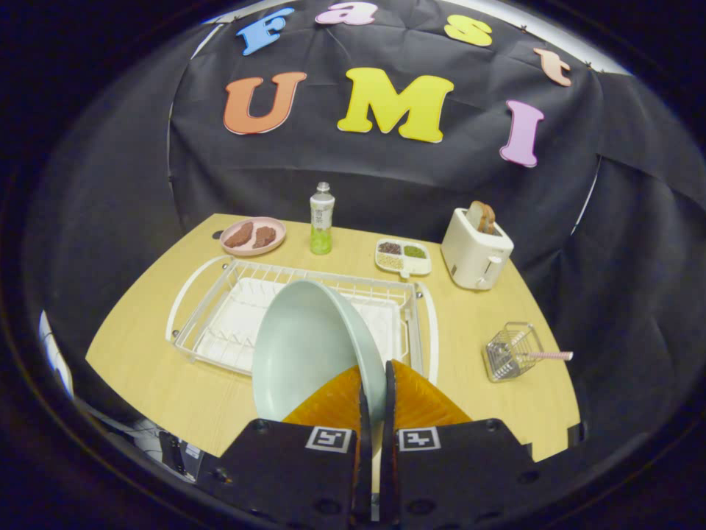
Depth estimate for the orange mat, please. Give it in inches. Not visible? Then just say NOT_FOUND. NOT_FOUND
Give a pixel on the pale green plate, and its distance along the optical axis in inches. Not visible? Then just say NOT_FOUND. 304,346, 8.8 in
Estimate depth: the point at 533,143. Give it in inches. The camera is 21.5 in from the point at 533,143.
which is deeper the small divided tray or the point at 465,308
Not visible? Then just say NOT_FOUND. My answer is the small divided tray.
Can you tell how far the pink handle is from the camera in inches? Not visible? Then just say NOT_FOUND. The depth is 9.4 in.
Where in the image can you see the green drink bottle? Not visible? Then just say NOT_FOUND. 321,218
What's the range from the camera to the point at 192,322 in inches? It's roughly 13.5 in from the lens.
